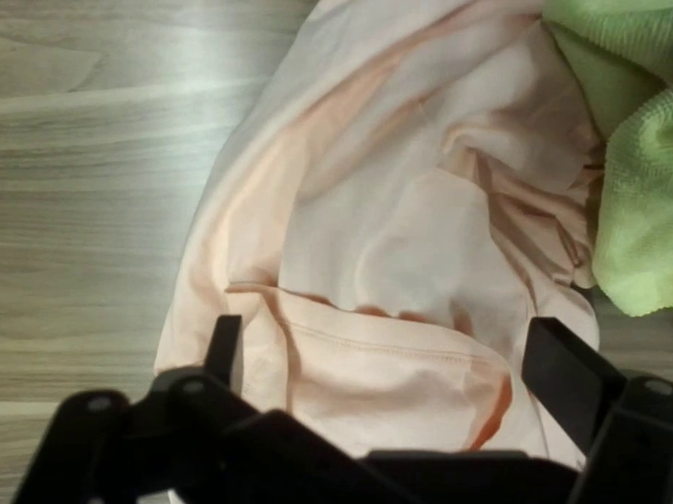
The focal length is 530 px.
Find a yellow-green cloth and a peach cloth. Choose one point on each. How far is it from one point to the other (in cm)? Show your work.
Yellow-green cloth: pixel (653, 51), depth ≈ 17.4 cm
Peach cloth: pixel (387, 241), depth ≈ 21.7 cm
Offset across the image ≈ 10.0 cm
Depth offset = 21.7 − 17.4 = 4.3 cm
Total distance = √(offset across the image² + depth offset²) = √(10.0² + 4.3²) = 10.9 cm
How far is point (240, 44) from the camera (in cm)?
25.6
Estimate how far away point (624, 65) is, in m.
0.187
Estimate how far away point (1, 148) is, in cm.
27.8
